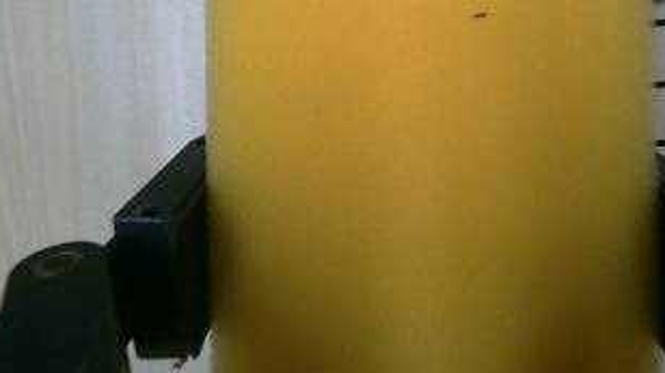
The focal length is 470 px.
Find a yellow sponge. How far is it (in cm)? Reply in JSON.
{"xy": [432, 158], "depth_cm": 6.0}
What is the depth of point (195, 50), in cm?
17.6
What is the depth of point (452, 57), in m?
0.060
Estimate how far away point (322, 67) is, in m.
0.060
